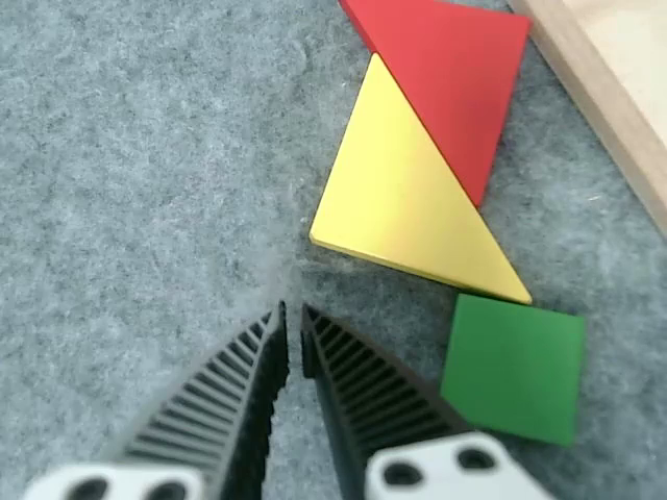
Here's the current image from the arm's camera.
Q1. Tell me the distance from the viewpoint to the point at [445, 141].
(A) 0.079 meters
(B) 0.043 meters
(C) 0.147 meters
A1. C

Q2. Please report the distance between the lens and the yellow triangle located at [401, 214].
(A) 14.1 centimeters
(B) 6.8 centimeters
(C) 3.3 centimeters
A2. A

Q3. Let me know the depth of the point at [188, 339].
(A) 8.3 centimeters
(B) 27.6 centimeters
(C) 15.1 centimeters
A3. C

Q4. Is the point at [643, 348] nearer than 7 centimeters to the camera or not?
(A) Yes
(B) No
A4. B

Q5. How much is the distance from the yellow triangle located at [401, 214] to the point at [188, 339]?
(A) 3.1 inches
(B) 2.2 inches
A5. A

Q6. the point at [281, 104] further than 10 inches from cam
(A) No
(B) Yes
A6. A

